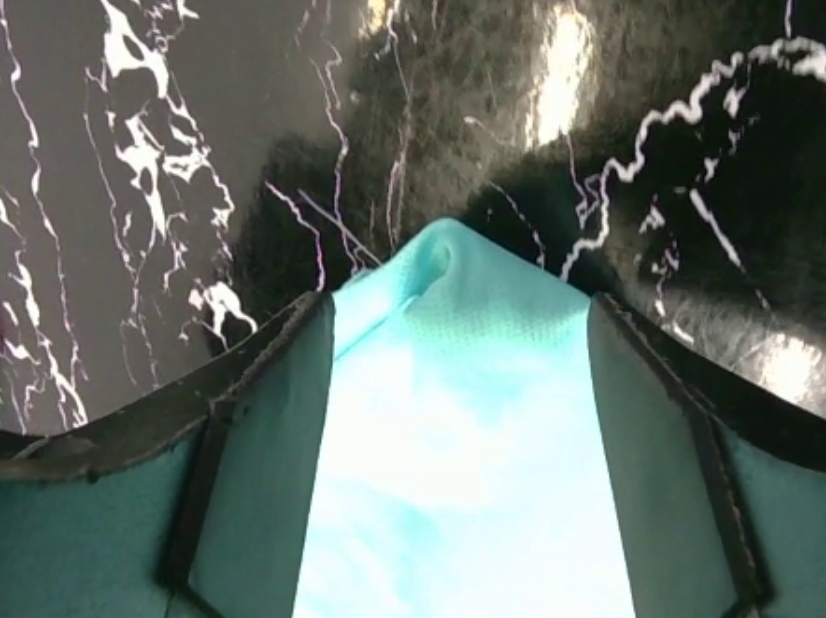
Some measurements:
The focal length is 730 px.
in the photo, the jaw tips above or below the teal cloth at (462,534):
Above.
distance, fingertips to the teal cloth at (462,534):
7.4 centimetres.
